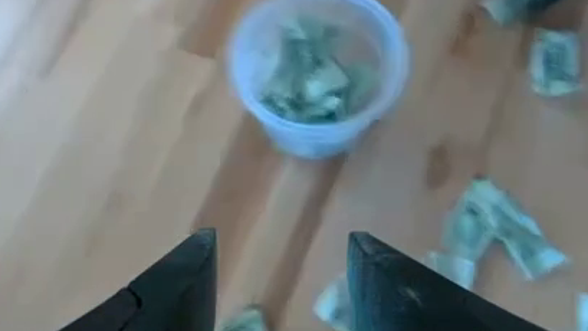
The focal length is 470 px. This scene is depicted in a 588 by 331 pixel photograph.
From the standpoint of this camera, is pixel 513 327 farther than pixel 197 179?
No

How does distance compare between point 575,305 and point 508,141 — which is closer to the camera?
point 575,305

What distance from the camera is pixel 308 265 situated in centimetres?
33.1

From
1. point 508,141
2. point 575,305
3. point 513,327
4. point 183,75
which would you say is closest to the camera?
point 513,327

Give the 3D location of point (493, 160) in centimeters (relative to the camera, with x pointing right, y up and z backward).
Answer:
(14.4, 0.3, -35.5)

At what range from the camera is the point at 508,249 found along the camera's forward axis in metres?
0.329

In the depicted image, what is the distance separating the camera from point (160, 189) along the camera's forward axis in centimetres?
35.2

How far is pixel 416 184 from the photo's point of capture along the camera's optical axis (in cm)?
35.0

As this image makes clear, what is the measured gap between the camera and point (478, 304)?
0.247ft

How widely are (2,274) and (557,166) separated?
41.8 centimetres

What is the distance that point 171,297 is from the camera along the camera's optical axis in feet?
0.229

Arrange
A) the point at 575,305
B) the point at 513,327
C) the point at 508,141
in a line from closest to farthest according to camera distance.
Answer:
the point at 513,327, the point at 575,305, the point at 508,141

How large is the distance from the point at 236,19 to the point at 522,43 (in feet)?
0.760

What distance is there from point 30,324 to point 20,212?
8.8 centimetres

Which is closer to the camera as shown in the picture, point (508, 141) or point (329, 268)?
point (329, 268)

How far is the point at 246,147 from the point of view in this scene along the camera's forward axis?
362 millimetres

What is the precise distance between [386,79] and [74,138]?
0.819ft

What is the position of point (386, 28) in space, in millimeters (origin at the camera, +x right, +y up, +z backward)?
(56, 85, -298)

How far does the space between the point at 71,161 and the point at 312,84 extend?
0.205m

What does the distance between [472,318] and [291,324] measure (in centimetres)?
26.3

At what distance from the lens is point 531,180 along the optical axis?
34.9cm

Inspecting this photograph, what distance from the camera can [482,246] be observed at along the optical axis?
0.328 m

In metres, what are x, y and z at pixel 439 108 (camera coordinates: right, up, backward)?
(0.110, 0.043, -0.370)
